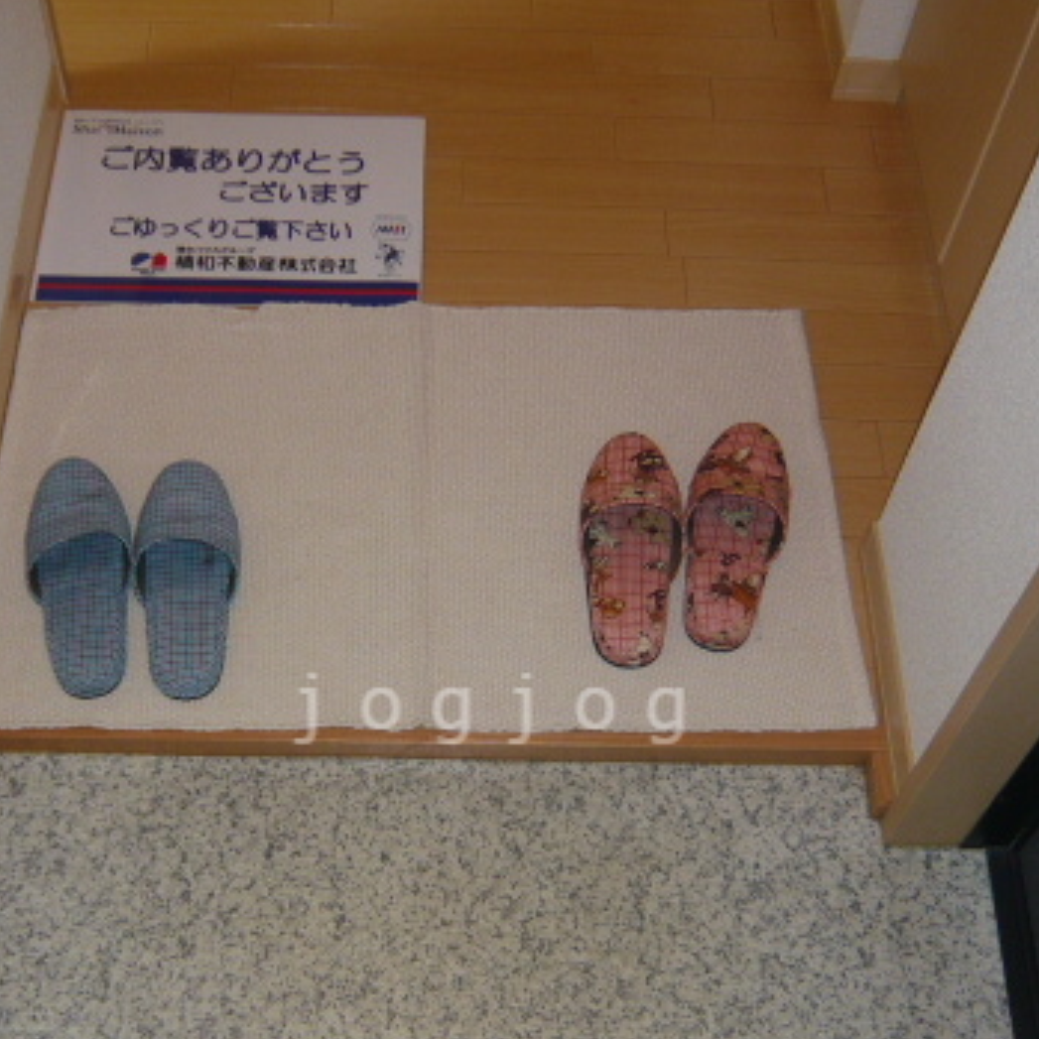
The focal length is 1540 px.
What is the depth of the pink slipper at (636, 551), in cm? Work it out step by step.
Edges: (630, 431), (630, 669)
True size across the view ≈ 22.5 cm
Size in pixels = 669 - 431 = 238 px
Depth = focal length × true size / size in pixels = 1540 × 22.5 / 238 = 145.6 cm
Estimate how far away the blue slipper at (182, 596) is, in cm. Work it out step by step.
Edges: (188, 459), (188, 702)
True size across the view ≈ 22.3 cm
Size in pixels = 702 - 459 = 243 px
Depth = focal length × true size / size in pixels = 1540 × 22.3 / 243 = 141.3 cm
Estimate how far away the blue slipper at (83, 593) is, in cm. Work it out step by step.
Edges: (76, 456), (76, 699)
True size across the view ≈ 22.3 cm
Size in pixels = 699 - 456 = 243 px
Depth = focal length × true size / size in pixels = 1540 × 22.3 / 243 = 141.3 cm
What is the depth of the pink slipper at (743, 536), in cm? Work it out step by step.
Edges: (744, 422), (727, 652)
True size across the view ≈ 22.0 cm
Size in pixels = √((744 - 727)² + (652 - 422)²) = 231 px
Depth = focal length × true size / size in pixels = 1540 × 22.0 / 231 = 146.7 cm
